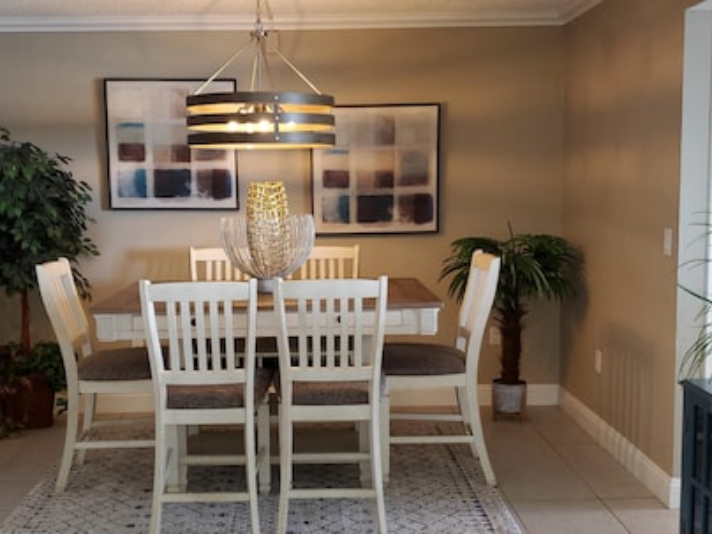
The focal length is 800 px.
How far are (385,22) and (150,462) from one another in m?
2.64

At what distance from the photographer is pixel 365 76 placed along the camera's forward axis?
14.8 feet

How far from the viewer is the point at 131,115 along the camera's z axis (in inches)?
173

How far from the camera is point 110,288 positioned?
4.51 m

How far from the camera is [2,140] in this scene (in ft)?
13.3

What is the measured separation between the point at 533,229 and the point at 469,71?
3.18 ft

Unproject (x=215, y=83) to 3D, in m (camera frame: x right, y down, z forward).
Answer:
(-0.78, -1.02, 4.43)

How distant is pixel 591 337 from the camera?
4206 millimetres

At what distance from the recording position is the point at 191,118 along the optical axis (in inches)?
119

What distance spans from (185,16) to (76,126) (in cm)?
86

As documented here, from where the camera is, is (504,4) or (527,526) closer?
(527,526)

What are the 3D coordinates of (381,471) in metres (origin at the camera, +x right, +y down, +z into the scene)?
(0.10, 0.80, 3.13)

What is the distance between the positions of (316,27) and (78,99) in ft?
4.56

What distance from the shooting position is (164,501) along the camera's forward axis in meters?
2.87

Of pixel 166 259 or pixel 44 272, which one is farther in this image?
pixel 166 259

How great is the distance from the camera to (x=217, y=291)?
108 inches

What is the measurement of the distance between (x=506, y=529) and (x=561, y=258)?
1.69 metres

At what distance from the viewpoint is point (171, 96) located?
441cm

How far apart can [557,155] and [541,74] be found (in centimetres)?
46

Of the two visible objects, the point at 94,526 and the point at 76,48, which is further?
the point at 76,48

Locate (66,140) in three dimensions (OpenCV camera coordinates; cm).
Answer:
(-163, -71, 441)
